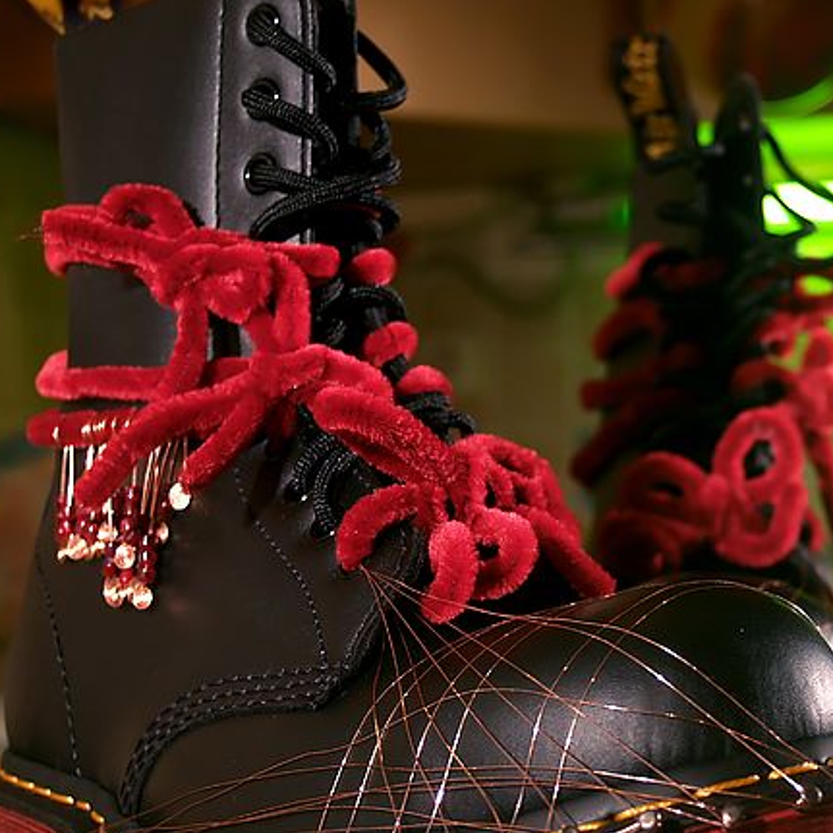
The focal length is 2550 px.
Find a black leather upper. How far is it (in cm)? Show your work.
Position in the image: (285, 586)
Endpoints: (60, 45), (524, 826)
Apparent span = sqrt((524 - 60)**2 + (826 - 45)**2) = 908 px
Actual span ~ 22.7 cm
Distance = focal length * actual span / apparent span = 2550 * 22.7 / 908 = 63.8 cm
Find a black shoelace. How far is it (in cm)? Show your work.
Position in the image: (339, 215)
Endpoints: (273, 10), (339, 524)
Apparent span = sqrt((339 - 273)**2 + (524 - 10)**2) = 518 px
Actual span ~ 13.9 cm
Distance = focal length * actual span / apparent span = 2550 * 13.9 / 518 = 68.4 cm
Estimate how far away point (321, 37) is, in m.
0.70
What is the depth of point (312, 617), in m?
0.64
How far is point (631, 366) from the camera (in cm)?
91.4
